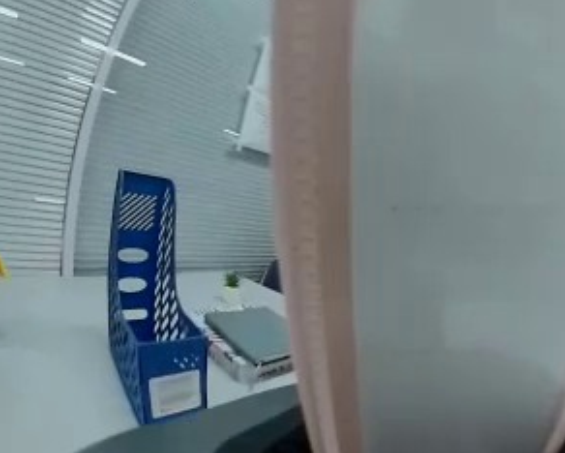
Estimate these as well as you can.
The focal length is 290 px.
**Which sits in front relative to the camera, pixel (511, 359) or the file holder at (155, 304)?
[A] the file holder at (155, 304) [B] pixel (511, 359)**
B

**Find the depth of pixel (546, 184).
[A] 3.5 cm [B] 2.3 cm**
B

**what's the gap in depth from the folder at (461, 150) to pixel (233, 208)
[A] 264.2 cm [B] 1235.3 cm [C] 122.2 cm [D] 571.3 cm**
C

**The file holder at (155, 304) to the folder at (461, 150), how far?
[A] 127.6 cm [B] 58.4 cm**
B

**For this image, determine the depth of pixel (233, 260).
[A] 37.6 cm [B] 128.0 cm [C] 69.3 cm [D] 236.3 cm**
B

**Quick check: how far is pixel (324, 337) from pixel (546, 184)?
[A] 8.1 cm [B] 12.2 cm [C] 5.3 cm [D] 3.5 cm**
D

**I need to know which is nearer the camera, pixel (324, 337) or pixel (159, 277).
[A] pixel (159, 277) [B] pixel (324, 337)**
B

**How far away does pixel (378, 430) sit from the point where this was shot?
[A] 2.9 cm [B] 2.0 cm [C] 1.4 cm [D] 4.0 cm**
D

